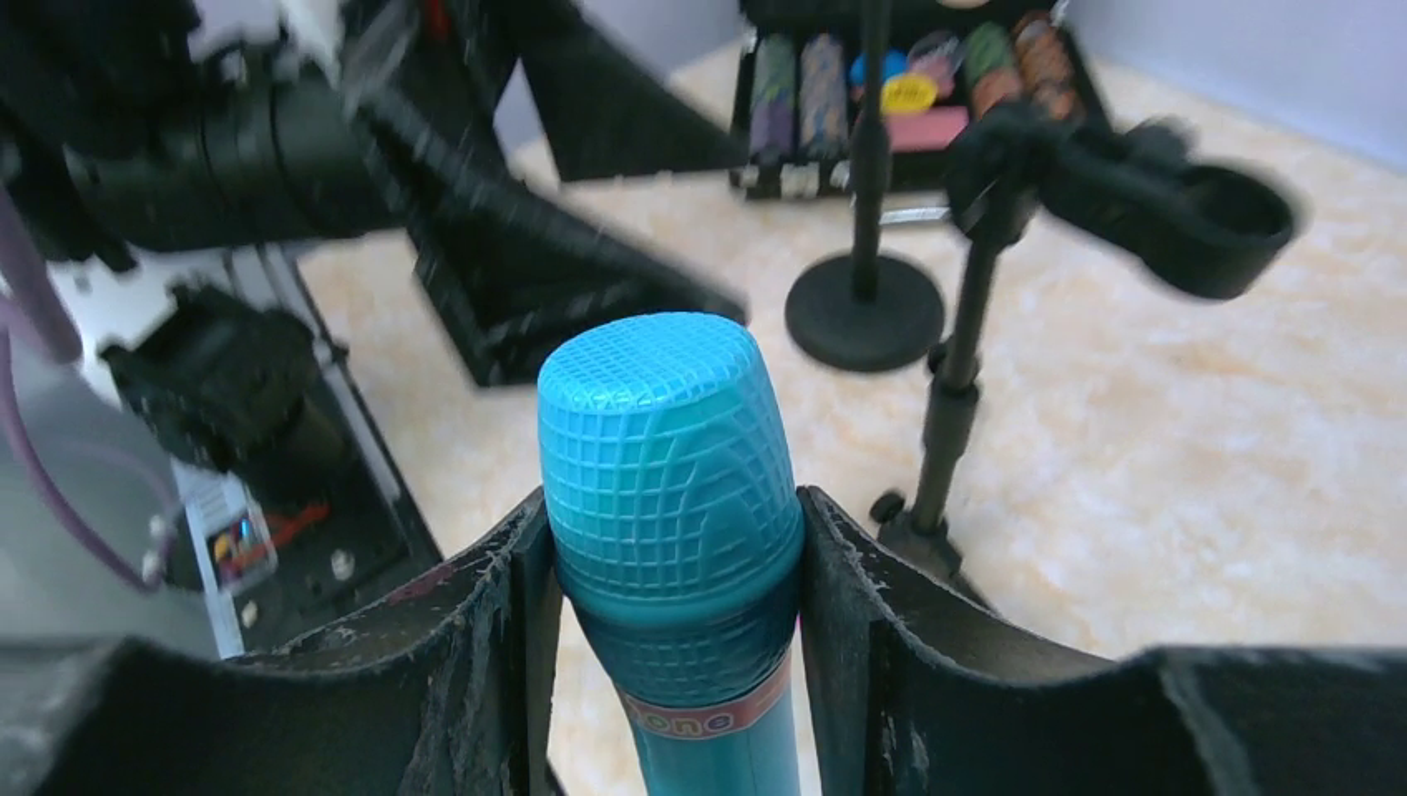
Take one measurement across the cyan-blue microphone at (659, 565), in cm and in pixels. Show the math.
True span ≈ 4.0 cm
Edge pixels: (561, 582), (801, 541)
Apparent span = sqrt((801 - 561)^2 + (582 - 541)^2) = 243 px
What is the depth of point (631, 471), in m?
0.102
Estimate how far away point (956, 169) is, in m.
0.184
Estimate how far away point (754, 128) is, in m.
0.595
